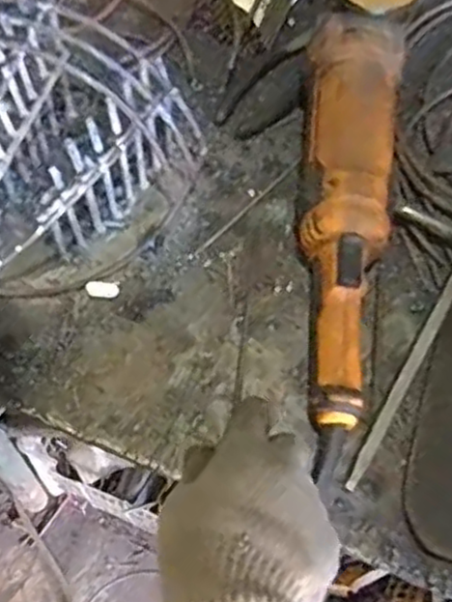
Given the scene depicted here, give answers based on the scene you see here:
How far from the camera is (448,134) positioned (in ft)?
2.02

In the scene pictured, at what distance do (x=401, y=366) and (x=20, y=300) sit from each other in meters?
0.28

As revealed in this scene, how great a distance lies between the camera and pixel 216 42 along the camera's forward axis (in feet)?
2.16

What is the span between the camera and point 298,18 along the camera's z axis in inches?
26.92

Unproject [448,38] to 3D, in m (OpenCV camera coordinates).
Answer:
(0.191, -0.226, 0.664)

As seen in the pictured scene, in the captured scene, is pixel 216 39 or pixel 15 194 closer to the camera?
pixel 15 194

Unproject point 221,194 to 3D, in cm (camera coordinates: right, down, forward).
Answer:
(-0.5, -8.4, 58.2)

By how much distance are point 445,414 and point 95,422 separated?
9.15 inches

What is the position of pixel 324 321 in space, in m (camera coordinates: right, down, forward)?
(0.065, 0.015, 0.486)

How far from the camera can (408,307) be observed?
0.54 m

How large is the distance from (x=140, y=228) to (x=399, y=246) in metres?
0.20

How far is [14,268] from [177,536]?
0.853 feet

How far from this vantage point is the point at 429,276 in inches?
21.54

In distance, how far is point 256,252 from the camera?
21.89 inches

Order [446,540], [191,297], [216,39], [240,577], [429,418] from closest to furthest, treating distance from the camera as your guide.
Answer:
[240,577] → [446,540] → [429,418] → [191,297] → [216,39]

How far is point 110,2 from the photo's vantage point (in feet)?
2.22

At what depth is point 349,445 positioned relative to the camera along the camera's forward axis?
1.556ft

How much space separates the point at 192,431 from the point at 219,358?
58 mm

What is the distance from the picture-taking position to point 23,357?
49.6 cm

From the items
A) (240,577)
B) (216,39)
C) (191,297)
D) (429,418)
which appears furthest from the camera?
(216,39)

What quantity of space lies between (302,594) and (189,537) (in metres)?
0.07

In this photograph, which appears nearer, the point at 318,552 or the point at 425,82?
the point at 318,552

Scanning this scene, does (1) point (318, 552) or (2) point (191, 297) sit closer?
(1) point (318, 552)
